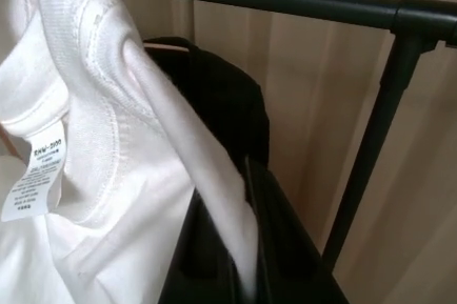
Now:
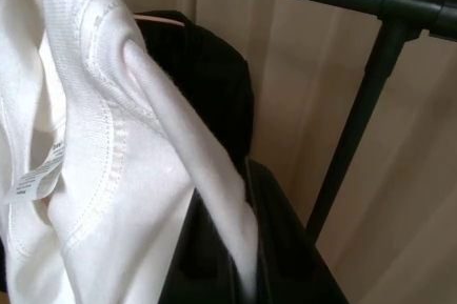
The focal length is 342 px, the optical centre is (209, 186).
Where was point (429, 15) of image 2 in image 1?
[446, 27]
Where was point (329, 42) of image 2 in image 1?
[329, 52]
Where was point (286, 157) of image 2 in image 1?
[293, 167]
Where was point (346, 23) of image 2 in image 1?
[346, 33]
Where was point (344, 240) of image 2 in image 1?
[357, 247]
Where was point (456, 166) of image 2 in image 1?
out of view
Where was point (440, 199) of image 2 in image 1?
[453, 200]
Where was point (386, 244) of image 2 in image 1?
[401, 248]
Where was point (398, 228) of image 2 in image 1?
[412, 232]
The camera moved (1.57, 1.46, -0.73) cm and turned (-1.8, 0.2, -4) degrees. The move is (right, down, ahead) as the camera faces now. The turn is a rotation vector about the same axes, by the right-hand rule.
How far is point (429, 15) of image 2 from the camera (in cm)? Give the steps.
Same point in image 1: (446, 27)
Lens distortion: small
With the camera's turn undone = (446, 27) rotated by (1.8, -0.2, 4) degrees = (459, 31)
Shift in x = 459 - 429 = 30 px
Pixels from centre = 459 - 209 = 250 px
Depth = (focal length * move right - pixels from centre * move ahead) / shift = (342 * 1.57 - 250 * (-0.73)) / 30 = (536.94 - (-182.5)) / 30 = 719.44 / 30 = 24.0 cm
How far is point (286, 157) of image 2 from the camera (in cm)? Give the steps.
Same point in image 1: (293, 167)
Lens distortion: small
With the camera's turn undone = (293, 167) rotated by (1.8, -0.2, 4) degrees = (293, 162)
Shift in x = 293 - 286 = 7 px, too small to triangulate
Depth ~ 85.2 cm
